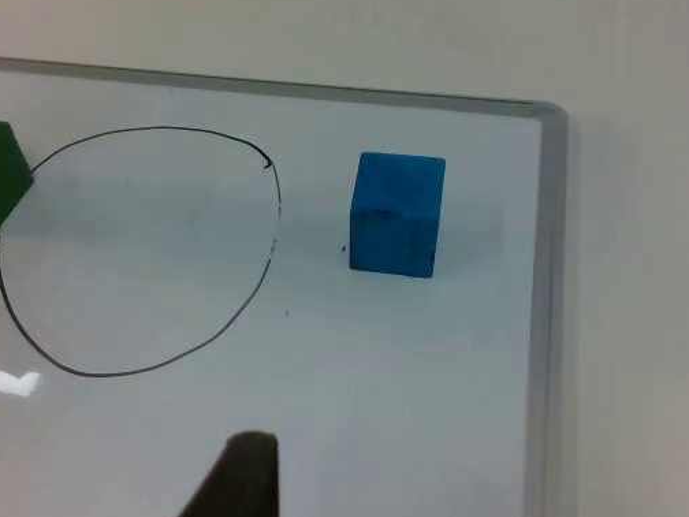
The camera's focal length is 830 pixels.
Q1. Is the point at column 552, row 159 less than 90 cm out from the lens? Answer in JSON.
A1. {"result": true}

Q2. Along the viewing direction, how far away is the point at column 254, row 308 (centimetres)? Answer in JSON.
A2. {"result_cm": 47}

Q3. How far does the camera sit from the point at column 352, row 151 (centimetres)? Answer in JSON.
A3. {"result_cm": 55}

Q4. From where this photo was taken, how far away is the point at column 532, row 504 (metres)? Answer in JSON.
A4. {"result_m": 0.39}

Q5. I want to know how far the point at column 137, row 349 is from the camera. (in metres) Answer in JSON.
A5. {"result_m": 0.45}

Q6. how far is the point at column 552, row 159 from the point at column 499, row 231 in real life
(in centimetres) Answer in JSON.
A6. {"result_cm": 7}

